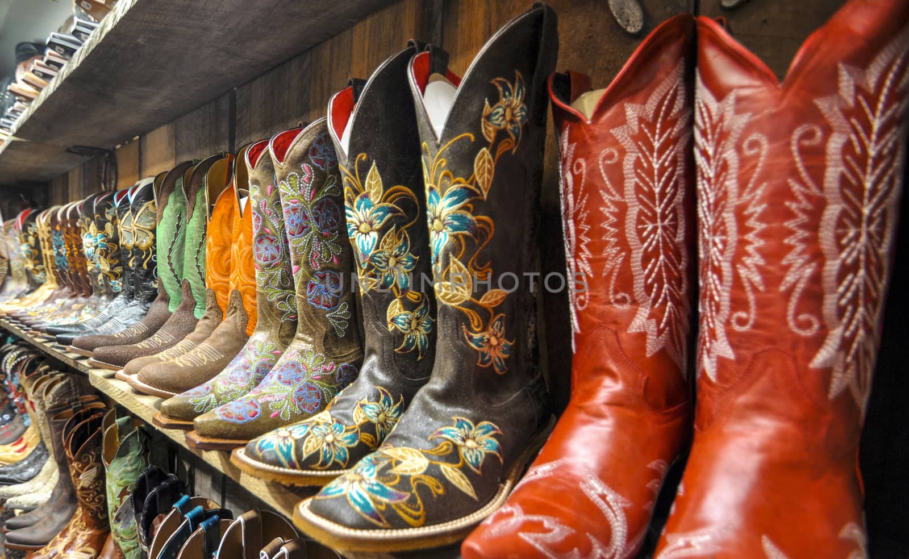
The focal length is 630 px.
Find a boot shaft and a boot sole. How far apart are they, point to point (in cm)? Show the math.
Boot shaft: at (631, 220), depth: about 48.0 cm
Boot sole: at (421, 533), depth: about 44.7 cm
Gap across the image: about 27.7 cm
Depth gap = 48.0 - 44.7 = 3.3 cm
Straight-line distance = sqrt(gap across the image^2 + depth gap^2) = sqrt(27.7^2 + 3.3^2) = 27.9 cm
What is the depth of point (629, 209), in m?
0.480
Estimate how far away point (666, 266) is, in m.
0.479
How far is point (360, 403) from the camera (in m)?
0.607
